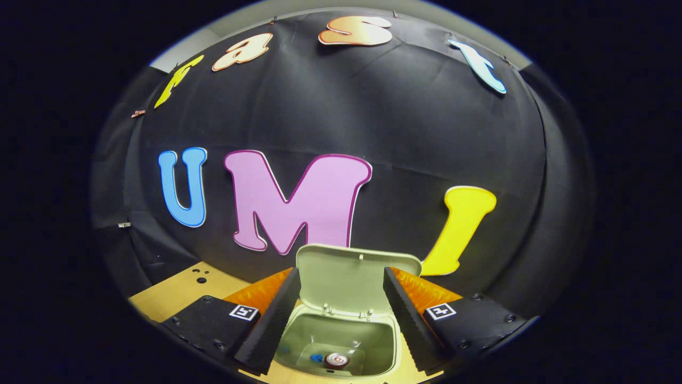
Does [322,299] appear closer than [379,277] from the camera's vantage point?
No

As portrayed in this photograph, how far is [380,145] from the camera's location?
30.0cm

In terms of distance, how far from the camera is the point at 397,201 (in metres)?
0.327

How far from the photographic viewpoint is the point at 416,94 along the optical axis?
0.849 feet

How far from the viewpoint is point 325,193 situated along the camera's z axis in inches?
13.34

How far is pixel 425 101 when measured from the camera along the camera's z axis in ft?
0.852

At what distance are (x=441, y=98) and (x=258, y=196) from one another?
46.5 cm

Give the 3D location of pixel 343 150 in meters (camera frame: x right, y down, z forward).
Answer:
(0.005, -0.099, 0.311)

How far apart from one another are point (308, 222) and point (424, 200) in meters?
0.249

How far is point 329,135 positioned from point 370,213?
190mm

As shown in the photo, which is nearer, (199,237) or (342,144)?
(342,144)

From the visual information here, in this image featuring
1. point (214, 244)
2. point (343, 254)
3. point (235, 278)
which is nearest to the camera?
point (343, 254)

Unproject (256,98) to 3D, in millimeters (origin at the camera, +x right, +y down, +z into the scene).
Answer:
(-193, -255, 296)

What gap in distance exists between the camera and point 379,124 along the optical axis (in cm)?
28.8

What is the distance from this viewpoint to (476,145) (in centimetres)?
26.6

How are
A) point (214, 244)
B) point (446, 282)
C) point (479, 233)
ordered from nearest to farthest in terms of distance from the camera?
point (479, 233)
point (446, 282)
point (214, 244)

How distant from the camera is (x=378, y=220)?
346 mm

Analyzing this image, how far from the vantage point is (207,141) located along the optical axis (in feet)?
1.088

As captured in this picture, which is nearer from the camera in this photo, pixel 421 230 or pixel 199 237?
pixel 421 230

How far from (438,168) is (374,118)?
0.544 ft

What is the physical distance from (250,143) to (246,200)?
0.493 feet

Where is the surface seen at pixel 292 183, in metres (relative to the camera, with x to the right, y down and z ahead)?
(-0.099, -0.032, 0.341)

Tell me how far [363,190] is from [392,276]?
22.6 centimetres
